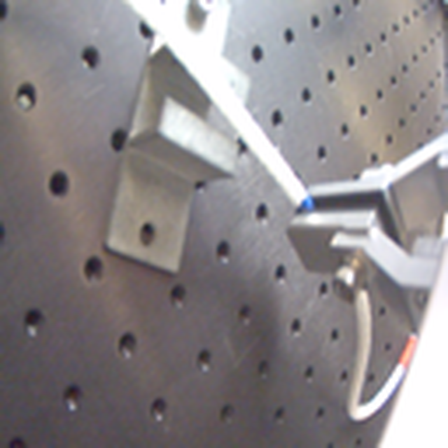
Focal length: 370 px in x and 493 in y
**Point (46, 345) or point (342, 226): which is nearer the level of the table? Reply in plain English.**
It's point (46, 345).

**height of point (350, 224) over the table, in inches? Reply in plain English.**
Its height is 2 in.

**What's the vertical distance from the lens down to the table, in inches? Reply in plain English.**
The camera is at 5 in.

